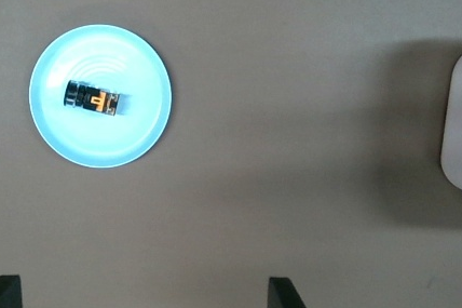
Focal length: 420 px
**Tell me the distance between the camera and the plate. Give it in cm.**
Somewhere near 54.8 centimetres.

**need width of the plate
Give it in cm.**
Just about 18.5 centimetres.

